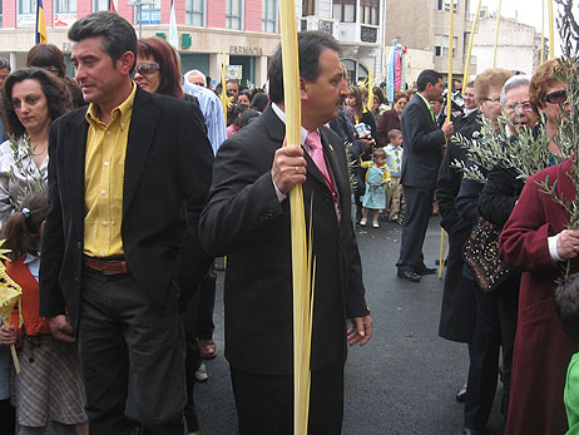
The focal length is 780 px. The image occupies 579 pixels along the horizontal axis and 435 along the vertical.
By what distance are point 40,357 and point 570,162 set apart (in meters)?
2.46

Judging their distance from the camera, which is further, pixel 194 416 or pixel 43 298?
pixel 194 416

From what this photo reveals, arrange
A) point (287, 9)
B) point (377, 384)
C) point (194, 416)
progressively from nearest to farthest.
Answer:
point (287, 9), point (194, 416), point (377, 384)

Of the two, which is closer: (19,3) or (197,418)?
(197,418)

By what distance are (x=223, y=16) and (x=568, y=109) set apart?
34532 mm

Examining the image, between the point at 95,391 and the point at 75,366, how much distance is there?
1.83 feet

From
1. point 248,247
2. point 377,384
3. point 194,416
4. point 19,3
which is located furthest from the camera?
point 19,3

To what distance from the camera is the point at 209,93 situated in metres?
5.91

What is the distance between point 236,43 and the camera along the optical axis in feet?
121

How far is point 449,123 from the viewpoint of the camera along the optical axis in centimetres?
677

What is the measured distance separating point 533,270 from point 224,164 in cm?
138

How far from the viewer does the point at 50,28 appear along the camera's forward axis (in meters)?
35.9

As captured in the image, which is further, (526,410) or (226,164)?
(526,410)

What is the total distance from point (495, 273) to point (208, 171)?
1.61 meters

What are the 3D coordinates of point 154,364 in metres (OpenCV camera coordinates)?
(-0.55, 0.60, 3.17)

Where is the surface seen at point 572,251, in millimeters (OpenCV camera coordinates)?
(1086, 130, 3050)

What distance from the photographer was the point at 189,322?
13.4 ft

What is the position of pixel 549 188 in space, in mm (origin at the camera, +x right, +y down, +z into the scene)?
(1081, -120, 3298)

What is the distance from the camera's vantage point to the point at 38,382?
3.56 m

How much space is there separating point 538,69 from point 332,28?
38.7m

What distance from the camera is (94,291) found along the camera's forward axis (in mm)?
3182

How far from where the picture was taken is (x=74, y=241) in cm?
318

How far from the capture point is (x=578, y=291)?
279 centimetres
